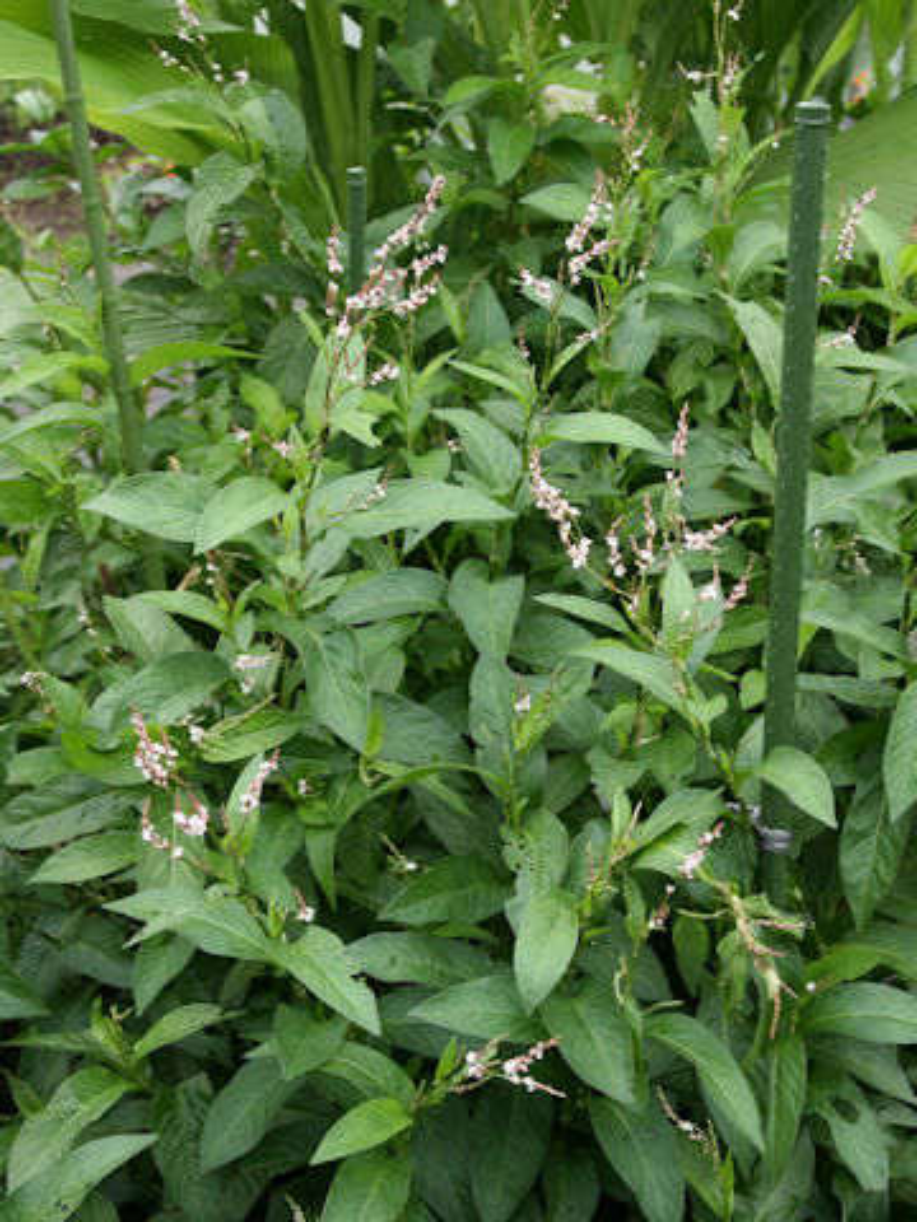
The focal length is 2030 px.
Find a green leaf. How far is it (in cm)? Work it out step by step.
Pixel: (421, 507)
Edge pixels: (345, 518), (508, 510)
Apparent size = √((508 - 345)² + (518 - 510)²) = 163 px
True size ≈ 10.2 cm
Distance = focal length · true size / apparent size = 2030 · 10.2 / 163 = 127.0 cm
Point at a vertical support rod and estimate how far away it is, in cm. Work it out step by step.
Pixel: (796, 454)
Edge pixels: (773, 897), (811, 103)
Apparent size = √((811 - 773)² + (897 - 103)²) = 795 px
True size ≈ 46.0 cm
Distance = focal length · true size / apparent size = 2030 · 46.0 / 795 = 117.5 cm
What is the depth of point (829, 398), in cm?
151.8
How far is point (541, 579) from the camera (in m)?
1.51
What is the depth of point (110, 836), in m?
1.36
